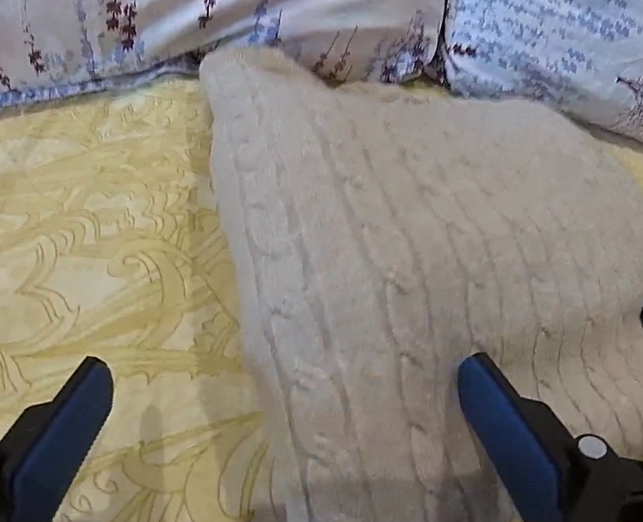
If I'm looking through this camera, how far away is the beige knit sweater at pixel (426, 277)? (in centimeters) Round it. Leave out the unit.
11
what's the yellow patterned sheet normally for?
It covers a mattress so there's a clean, comfortable surface to lie on.
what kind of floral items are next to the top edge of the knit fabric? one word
pillows
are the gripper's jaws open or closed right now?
open, spread apart
Let me know the depth of the bed at pixel (14, 243). (in centimeters) Round it. Leave out the unit.
16
How much depth separates the surface at (477, 260) from the surface at (196, 88)? (in centimeters) Round it. Leave out the unit.
13
how far is it the surface at (477, 260) to the surface at (196, 88)
(in centimeters) Round it. Leave out the unit.
21
